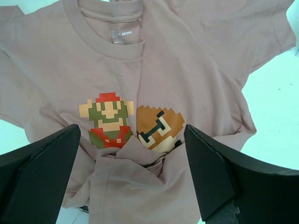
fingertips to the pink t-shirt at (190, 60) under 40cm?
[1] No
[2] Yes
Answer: 2
